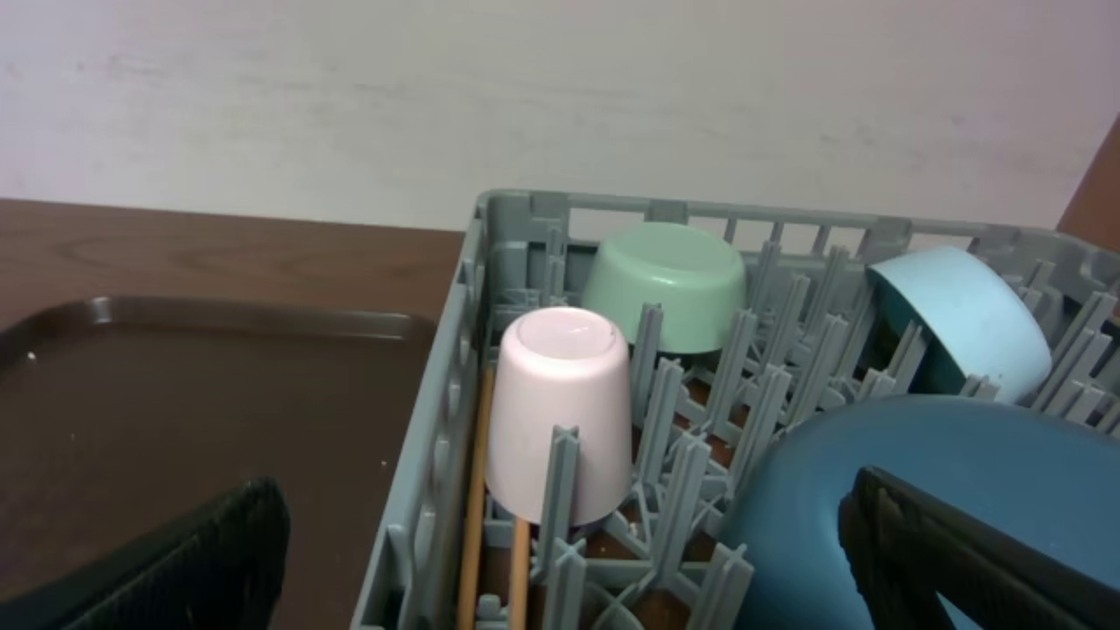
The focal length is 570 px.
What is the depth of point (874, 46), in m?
0.53
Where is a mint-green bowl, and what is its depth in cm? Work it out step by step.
Pixel: (667, 265)
Endpoints: (594, 265), (741, 307)
Size in pixels = sqrt((741 - 594)^2 + (307 - 265)^2) = 153 px
True size: about 9.8 cm
Depth = focal length * true size / size in pixels = 570 * 9.8 / 153 = 36.5 cm
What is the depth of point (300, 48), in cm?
53.3
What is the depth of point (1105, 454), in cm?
21.0
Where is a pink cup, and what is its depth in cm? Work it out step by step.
Pixel: (562, 385)
Endpoints: (490, 416), (629, 416)
Size in pixels = 629 - 490 = 139 px
True size: about 6.3 cm
Depth = focal length * true size / size in pixels = 570 * 6.3 / 139 = 25.8 cm
